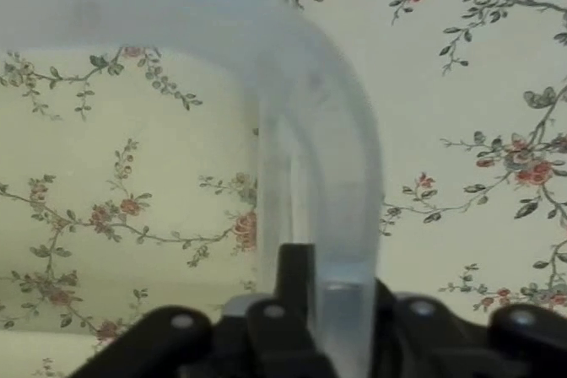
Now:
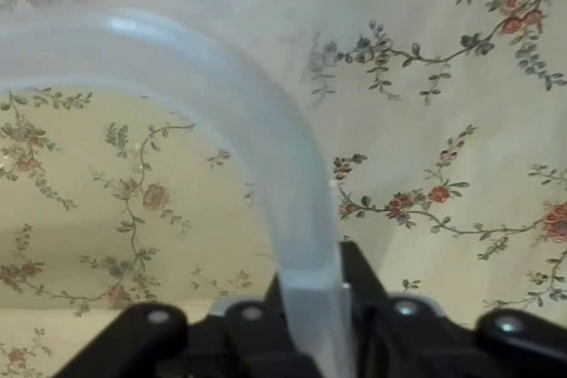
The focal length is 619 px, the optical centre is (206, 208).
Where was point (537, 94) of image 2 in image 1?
out of view
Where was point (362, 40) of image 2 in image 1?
out of view
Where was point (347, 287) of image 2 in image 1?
on the gripper
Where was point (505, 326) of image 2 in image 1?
on the gripper
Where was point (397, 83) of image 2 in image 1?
out of view
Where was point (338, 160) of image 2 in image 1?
out of view
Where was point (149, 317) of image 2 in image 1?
on the gripper
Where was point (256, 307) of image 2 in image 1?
on the gripper
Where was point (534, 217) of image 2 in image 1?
out of view
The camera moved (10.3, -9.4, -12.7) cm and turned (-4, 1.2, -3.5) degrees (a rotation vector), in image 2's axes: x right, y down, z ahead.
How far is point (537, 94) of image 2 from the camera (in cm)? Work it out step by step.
Same point in image 1: out of view, so can't triangulate
Depth ≈ 38.1 cm
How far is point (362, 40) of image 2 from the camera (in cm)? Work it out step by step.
Same point in image 1: out of view, so can't triangulate
Depth ≈ 38.2 cm
